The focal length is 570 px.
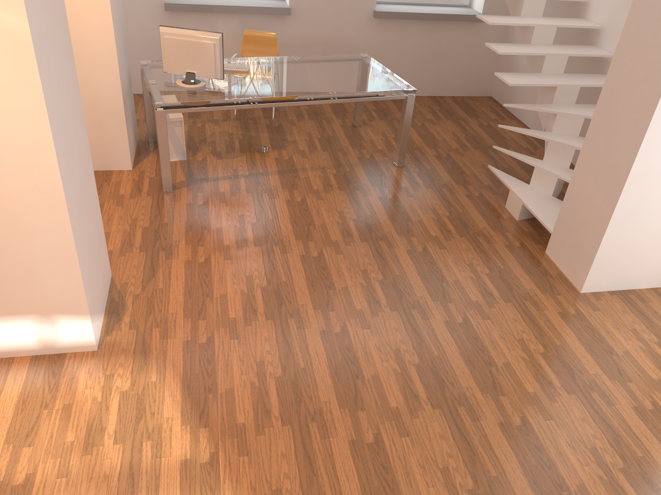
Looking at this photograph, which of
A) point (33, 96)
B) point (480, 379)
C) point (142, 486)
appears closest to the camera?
point (33, 96)

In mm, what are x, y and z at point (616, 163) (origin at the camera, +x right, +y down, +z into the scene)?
(1786, -527, 3580)

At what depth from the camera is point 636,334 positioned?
12.0 ft

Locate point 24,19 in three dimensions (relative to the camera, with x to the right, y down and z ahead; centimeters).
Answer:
(-118, -88, 221)

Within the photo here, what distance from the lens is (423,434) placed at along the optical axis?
9.47 feet

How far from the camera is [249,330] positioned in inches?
134

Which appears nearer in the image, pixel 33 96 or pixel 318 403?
pixel 33 96

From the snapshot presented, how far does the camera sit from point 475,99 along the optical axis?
7239 mm

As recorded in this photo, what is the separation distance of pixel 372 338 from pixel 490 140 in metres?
3.53

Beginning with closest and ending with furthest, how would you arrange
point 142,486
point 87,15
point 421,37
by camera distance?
1. point 142,486
2. point 87,15
3. point 421,37

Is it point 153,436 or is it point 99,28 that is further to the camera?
point 99,28

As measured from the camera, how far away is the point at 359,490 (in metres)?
2.60

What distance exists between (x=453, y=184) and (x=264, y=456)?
10.8ft

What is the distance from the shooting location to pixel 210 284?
375 centimetres

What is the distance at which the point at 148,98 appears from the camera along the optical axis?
526cm

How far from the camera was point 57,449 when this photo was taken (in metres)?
2.66

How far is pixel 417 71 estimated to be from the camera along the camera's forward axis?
7.01 meters

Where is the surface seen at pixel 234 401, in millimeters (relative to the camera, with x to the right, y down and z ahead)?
(-498, 799, 2971)

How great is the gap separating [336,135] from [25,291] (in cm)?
372

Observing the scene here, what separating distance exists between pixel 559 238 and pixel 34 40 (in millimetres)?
3526

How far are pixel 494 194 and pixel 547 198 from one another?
512mm

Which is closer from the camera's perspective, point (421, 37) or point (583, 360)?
point (583, 360)

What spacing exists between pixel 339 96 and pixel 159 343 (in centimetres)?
261
